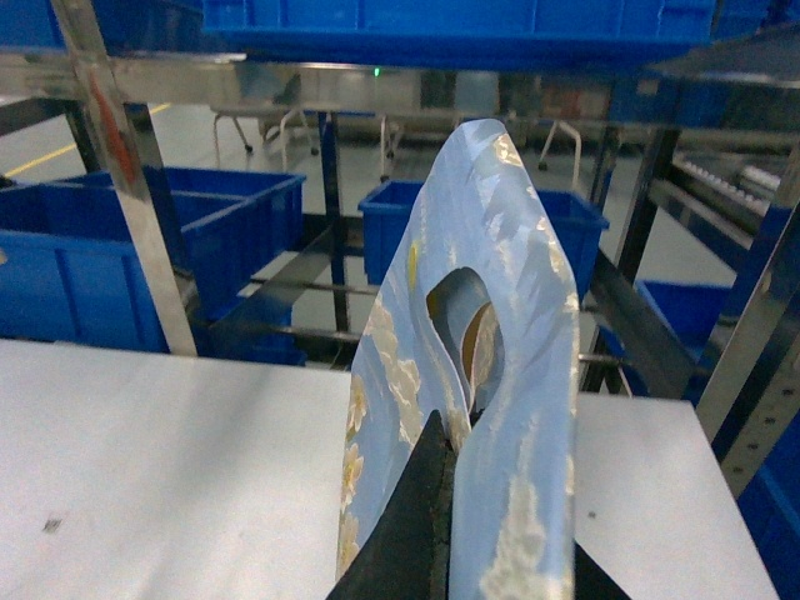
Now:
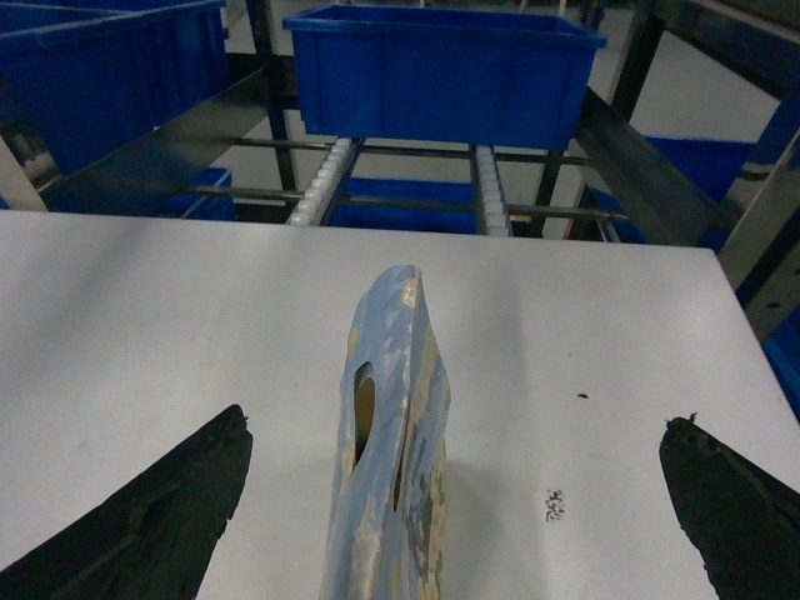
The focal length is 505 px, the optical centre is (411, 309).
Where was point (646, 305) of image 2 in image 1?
[638, 446]
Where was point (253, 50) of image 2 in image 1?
[323, 210]
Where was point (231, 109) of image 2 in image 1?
[308, 262]
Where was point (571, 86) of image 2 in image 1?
[583, 256]
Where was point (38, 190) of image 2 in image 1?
[193, 336]
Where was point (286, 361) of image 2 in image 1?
hidden
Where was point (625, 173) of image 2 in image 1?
[630, 326]
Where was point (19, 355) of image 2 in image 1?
[191, 466]
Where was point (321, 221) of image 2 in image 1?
hidden
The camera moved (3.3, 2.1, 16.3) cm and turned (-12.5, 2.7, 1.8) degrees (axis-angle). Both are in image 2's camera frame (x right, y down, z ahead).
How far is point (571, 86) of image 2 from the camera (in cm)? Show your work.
In image 1: (583, 256)
Lens distortion: small
Without the rotation = (583, 256) rotated by (12.5, -2.7, -1.8) degrees = (561, 137)
Disparity in y = 137 - 86 = 51 px
Pixels from centre = 137 - 309 = -172 px
Depth = (focal length · move down - pixels from centre · move ahead) / disparity = (505 · 2.1 - (-172) · 16.3) / 51 = (1060.5 - (-2803.6)) / 51 = 3864.1 / 51 = 75.8 cm
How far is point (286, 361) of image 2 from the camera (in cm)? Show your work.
In image 1: hidden, so can't triangulate
Estimated depth ≈ 34.3 cm
